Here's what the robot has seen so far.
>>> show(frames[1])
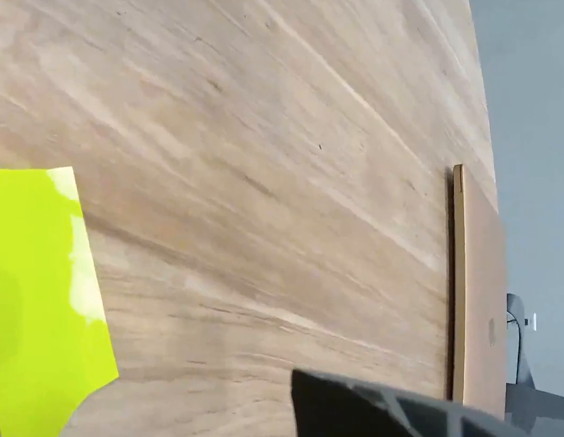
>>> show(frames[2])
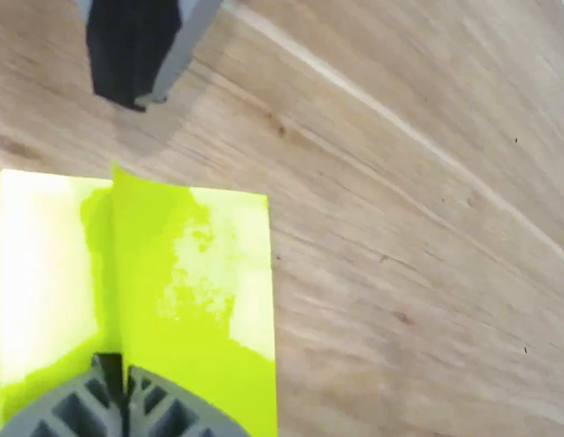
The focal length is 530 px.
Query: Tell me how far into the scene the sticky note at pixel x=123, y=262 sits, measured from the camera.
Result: approximately 0.117 m
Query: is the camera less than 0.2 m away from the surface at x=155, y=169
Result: yes
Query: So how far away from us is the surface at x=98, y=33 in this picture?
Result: approximately 0.080 m
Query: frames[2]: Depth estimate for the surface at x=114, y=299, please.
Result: approximately 0.117 m
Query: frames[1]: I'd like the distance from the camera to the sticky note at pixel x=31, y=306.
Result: approximately 0.127 m
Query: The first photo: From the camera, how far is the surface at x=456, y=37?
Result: approximately 0.701 m
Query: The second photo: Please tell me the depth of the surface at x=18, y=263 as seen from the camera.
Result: approximately 0.104 m
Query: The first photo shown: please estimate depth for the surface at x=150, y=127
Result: approximately 0.210 m
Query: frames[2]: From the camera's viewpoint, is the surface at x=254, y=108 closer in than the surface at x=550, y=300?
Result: yes
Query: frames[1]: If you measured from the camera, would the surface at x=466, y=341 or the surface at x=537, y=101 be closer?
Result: the surface at x=466, y=341
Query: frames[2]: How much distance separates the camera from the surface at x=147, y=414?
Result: approximately 0.091 m
